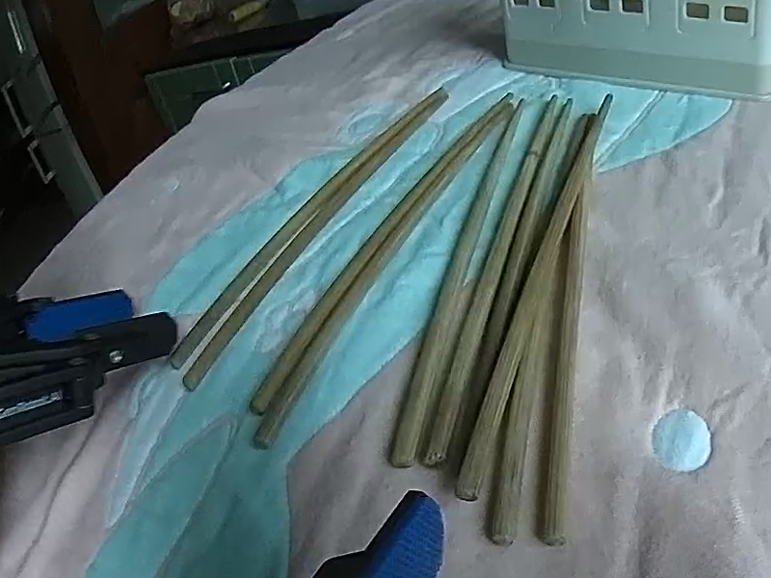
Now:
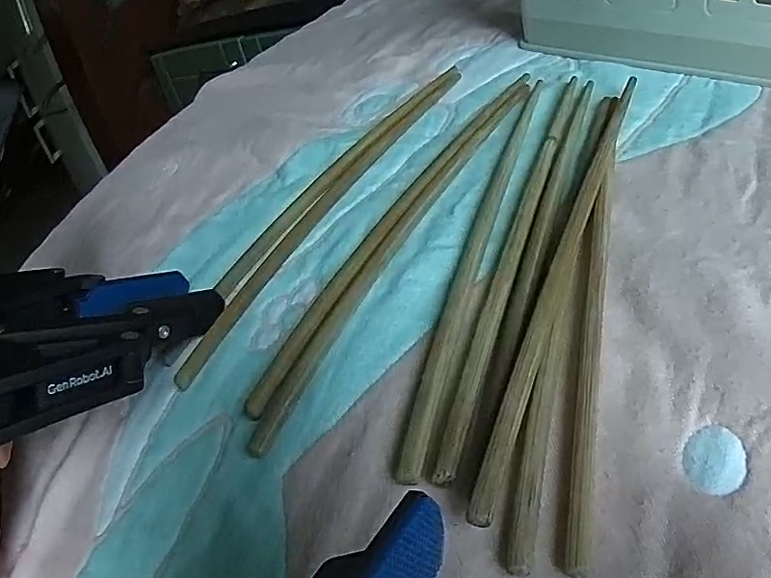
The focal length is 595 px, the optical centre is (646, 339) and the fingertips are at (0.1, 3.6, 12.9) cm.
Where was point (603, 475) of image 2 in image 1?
[579, 455]
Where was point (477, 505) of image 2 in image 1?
[465, 480]
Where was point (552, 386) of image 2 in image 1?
[533, 377]
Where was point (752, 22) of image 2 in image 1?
[721, 39]
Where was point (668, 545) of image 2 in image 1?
[638, 515]
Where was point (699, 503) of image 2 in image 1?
[666, 478]
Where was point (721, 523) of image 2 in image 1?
[687, 495]
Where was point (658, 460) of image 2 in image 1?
[630, 441]
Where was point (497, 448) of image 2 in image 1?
[483, 430]
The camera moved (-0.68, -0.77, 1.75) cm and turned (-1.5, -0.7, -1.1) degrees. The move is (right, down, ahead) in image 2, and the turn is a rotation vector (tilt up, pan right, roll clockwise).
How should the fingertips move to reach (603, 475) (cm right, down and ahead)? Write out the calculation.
Same point in image 1: (579, 455)
Lens distortion: small
With the camera's turn undone = (579, 455) rotated by (1.5, 0.7, 1.1) degrees = (585, 438)
Parallax in y = 438 - 475 = -37 px
Pixels from centre = 438 - 339 = 99 px
Depth = (focal length * move down - pixels from centre * move ahead) / parallax = (595 * (-0.77) - 99 * 1.75) / (-37) = (-458.15 - 173.25) / (-37) = -631.4 / (-37) = 17.1 cm
Right of the camera = (x - centre x) * depth / focal length = (603 - 646) * 17.1 / 595 = -1.2 cm
Down from the camera = (y - centre y) * depth / focal length = (475 - 339) * 17.1 / 595 = 3.9 cm
From the fingertips = (right, down, depth) - fingertips = (-1.2, 3.9, 17.1) - (0.1, 3.6, 12.9) = (-1.3, 0.3, 4.2) cm
If I closed now, would that point be between the fingertips? no
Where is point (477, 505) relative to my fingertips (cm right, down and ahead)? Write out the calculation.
Same point in image 1: (465, 480)
Lens distortion: small
With the camera's turn undone = (465, 480) rotated by (1.5, 0.7, 1.1) degrees = (471, 460)
Parallax in y = 460 - 505 = -45 px
Pixels from centre = 460 - 339 = 121 px
Depth = (focal length * move down - pixels from centre * move ahead) / parallax = (595 * (-0.77) - 121 * 1.75) / (-45) = (-458.15 - 211.75) / (-45) = -669.9 / (-45) = 14.9 cm
Right of the camera ~ -4.5 cm
Down from the camera ~ 4.4 cm
From the fingertips = (right, down, depth) - fingertips = (-4.5, 4.4, 14.9) - (0.1, 3.6, 12.9) = (-4.6, 0.8, 2.0) cm
If I closed now, would that point be between the fingertips? no
